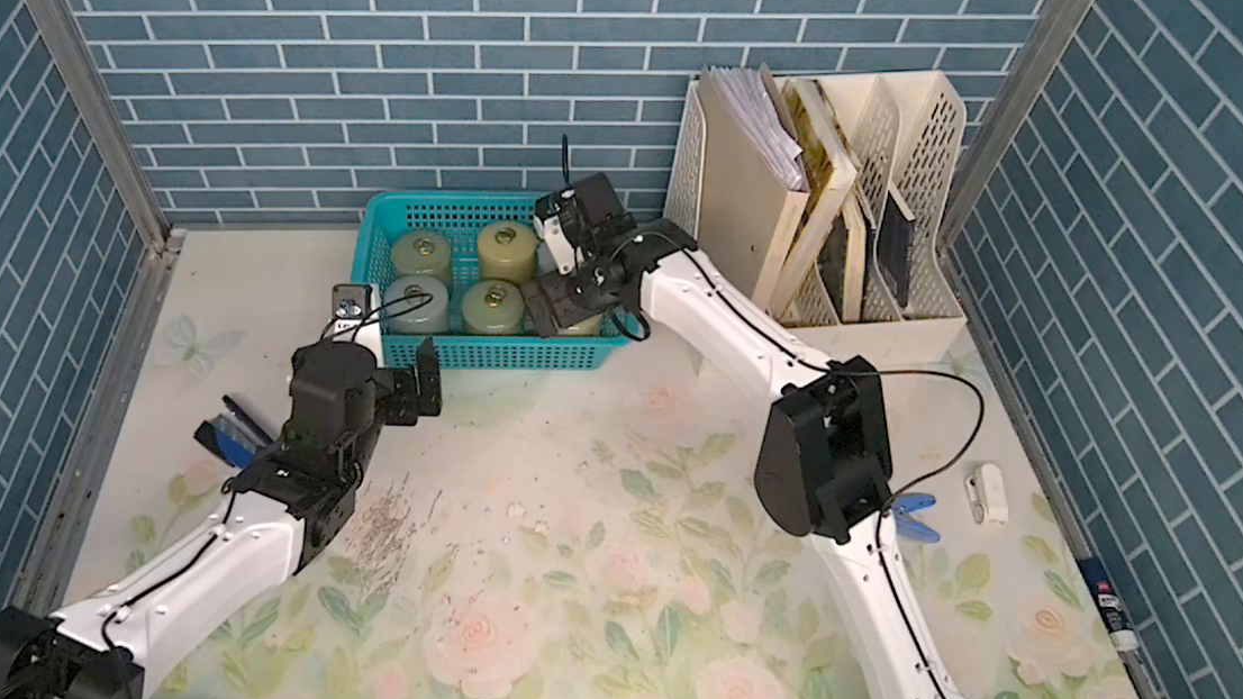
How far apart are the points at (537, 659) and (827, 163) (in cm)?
62.4
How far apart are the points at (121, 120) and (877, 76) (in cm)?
99.1
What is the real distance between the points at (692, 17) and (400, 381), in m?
0.587
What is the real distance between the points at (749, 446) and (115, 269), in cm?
90.0
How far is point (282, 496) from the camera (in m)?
0.623
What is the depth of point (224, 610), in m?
0.541
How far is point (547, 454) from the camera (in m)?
1.004
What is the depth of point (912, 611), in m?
0.656
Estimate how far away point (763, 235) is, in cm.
88.8
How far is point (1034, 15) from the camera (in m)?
1.014
